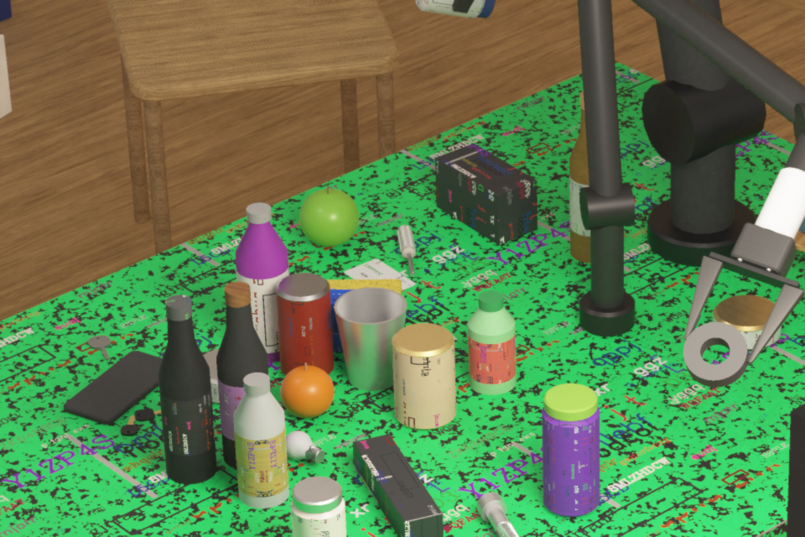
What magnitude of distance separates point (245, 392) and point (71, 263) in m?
1.96

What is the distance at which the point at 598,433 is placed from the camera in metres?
3.63

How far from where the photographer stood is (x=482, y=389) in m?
3.90

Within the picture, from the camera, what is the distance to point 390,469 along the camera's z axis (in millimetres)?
3700

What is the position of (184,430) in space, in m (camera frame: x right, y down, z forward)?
(-0.253, 0.188, 3.715)

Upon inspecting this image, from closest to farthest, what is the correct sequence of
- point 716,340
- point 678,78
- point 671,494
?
point 716,340
point 671,494
point 678,78

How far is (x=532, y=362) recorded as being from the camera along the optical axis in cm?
396.0

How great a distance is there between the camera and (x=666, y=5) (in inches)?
146.78

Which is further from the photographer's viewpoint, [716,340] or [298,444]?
[298,444]

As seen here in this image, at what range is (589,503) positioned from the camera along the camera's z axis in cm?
365.9

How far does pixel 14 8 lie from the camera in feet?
21.20

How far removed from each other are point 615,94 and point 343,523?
684 mm

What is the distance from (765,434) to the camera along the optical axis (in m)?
3.81

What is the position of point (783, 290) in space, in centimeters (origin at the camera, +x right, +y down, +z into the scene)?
(41.1, 2.4, 346.0)

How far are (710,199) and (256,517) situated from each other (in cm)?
80.7

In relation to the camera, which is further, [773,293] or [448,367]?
[773,293]

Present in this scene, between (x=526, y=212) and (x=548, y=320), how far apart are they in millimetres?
224
